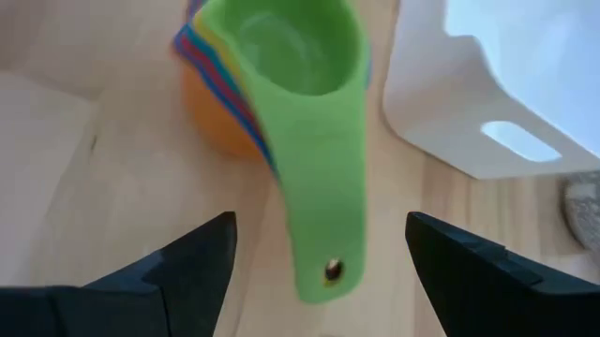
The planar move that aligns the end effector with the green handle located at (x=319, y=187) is 0.003 m to the left and 0.012 m up.
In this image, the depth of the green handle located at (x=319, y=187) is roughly 0.109 m.
